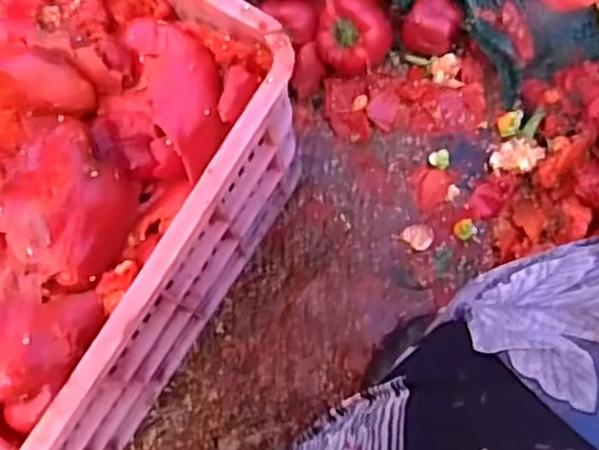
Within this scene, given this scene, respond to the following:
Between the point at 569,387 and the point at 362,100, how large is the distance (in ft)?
1.85

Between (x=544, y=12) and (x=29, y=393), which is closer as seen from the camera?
(x=29, y=393)

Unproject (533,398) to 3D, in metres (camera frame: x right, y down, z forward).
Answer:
(0.101, 0.075, 0.307)

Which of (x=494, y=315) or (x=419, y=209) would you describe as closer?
(x=494, y=315)

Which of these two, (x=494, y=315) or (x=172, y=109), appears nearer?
(x=494, y=315)

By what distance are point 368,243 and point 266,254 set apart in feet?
0.38

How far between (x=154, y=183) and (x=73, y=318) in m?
0.12

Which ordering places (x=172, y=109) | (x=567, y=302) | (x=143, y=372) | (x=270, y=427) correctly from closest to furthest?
(x=567, y=302) → (x=172, y=109) → (x=143, y=372) → (x=270, y=427)

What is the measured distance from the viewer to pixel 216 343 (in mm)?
776

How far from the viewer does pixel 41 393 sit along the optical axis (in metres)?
0.51

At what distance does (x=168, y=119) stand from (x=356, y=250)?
0.32m

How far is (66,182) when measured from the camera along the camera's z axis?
1.639 ft

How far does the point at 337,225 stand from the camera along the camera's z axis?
79.5cm

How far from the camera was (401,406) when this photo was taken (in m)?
0.36

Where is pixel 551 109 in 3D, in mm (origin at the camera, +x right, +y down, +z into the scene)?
(299, -137, 831)

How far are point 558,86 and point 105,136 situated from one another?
21.51 inches

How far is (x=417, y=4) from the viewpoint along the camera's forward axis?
825 millimetres

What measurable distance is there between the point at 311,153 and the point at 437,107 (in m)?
0.15

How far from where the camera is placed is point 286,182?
2.584ft

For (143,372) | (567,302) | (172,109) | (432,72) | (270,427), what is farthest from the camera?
(432,72)

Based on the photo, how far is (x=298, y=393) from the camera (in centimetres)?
76.0

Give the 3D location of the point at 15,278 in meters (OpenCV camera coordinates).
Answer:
(-0.199, 0.037, 0.508)

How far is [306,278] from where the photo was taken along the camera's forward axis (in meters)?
0.79
